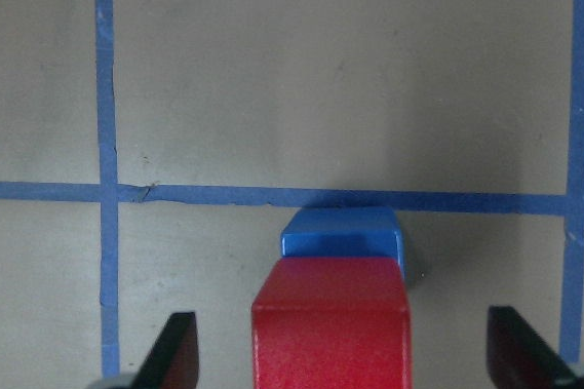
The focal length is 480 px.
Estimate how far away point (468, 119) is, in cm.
23.2
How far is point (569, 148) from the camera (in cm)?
22.8
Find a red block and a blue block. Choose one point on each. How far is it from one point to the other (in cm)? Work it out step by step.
Red block: pixel (333, 322), depth: about 15.1 cm
Blue block: pixel (346, 232), depth: about 19.5 cm
Offset in the image plane: about 2.2 cm
Depth offset = 19.5 - 15.1 = 4.4 cm
Distance = sqrt(offset in the image plane^2 + depth offset^2) = sqrt(2.2^2 + 4.4^2) = 4.9 cm
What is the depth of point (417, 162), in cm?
23.6
